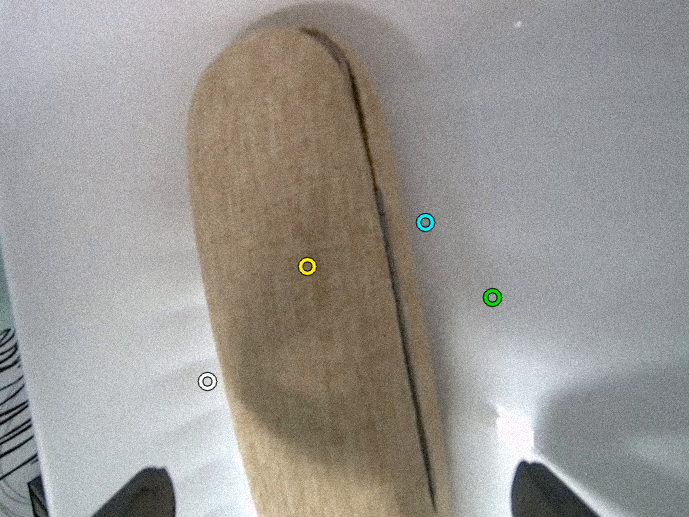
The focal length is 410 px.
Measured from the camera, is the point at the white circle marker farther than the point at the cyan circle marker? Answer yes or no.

Yes.

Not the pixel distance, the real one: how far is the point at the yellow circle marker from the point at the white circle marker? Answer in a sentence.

The segment joining the point at the yellow circle marker and the point at the white circle marker has a length of 101 mm.

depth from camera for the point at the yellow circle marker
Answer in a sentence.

Relative to the camera, the point at the yellow circle marker sits at a depth of 97 mm.

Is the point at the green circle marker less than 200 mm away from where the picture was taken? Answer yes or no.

Yes.

